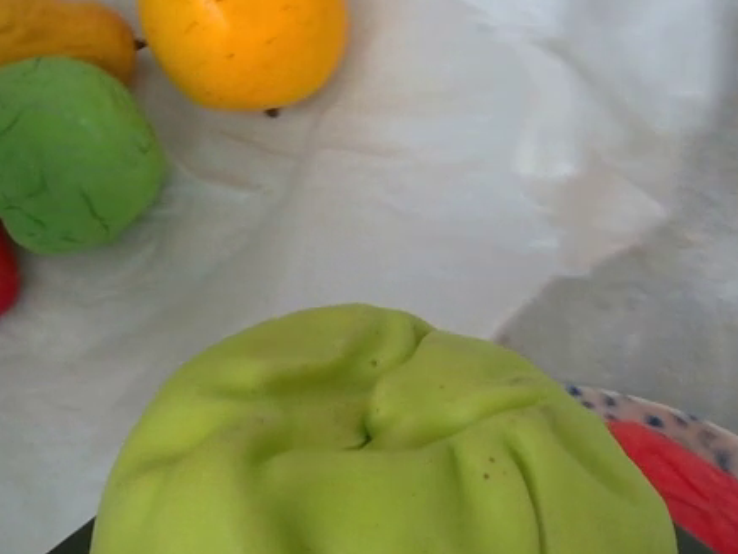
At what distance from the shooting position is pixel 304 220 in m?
0.257

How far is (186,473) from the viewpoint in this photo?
64 millimetres

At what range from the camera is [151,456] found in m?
0.071

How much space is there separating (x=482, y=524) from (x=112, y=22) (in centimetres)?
27.9

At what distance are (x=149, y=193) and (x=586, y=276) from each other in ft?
0.532

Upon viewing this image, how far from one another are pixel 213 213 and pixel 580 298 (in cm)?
14.3

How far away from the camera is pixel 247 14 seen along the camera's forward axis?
0.219 m

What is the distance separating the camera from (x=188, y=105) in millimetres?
283

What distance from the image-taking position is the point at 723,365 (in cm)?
22.1

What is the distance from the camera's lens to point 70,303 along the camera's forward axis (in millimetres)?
253

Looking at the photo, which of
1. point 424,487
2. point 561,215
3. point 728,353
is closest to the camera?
point 424,487

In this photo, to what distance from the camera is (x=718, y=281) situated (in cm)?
23.2

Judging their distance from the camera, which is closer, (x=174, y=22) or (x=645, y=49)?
(x=174, y=22)

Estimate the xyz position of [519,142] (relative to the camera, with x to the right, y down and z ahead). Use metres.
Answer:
(0.059, -0.053, 0.261)

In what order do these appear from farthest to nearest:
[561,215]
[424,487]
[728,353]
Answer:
[561,215] > [728,353] > [424,487]

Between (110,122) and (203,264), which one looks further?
(203,264)

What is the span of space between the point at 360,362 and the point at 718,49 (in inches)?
10.02

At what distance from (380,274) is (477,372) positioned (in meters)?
0.163

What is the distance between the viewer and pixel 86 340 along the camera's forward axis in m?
0.247

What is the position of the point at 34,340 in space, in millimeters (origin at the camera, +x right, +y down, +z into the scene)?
(-127, 24, 249)

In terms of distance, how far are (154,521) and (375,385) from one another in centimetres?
3.2

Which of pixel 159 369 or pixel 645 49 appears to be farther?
pixel 645 49

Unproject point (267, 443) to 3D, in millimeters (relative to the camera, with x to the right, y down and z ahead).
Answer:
(-11, 17, 69)
